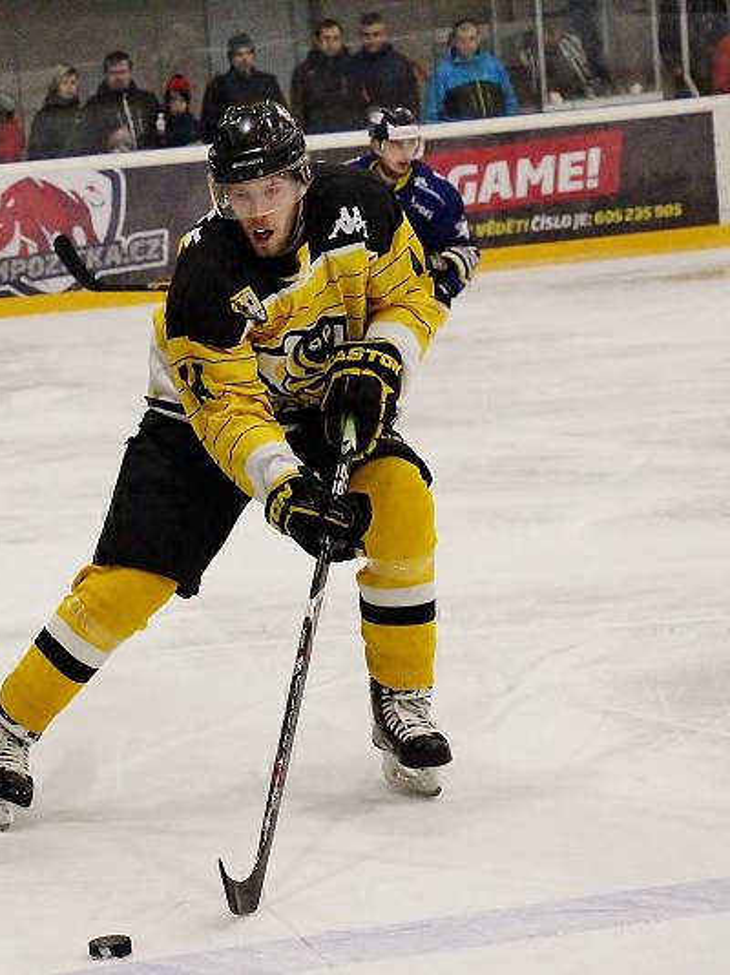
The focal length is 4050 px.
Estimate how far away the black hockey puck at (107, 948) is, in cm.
459.0
